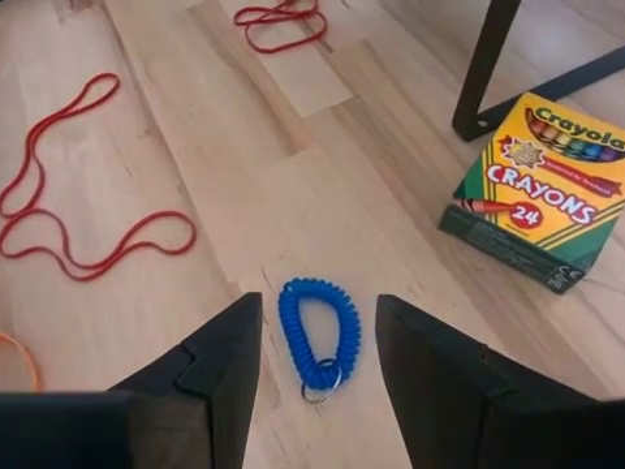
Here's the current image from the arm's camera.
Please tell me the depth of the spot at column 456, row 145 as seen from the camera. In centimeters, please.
roughly 27.7 centimetres
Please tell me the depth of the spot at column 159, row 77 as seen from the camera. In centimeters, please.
roughly 33.0 centimetres
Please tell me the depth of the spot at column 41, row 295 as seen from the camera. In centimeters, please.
roughly 24.3 centimetres
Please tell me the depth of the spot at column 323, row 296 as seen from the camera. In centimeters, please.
roughly 22.8 centimetres
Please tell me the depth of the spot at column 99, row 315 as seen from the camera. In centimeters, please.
roughly 23.4 centimetres
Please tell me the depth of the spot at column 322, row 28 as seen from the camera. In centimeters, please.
roughly 34.4 centimetres
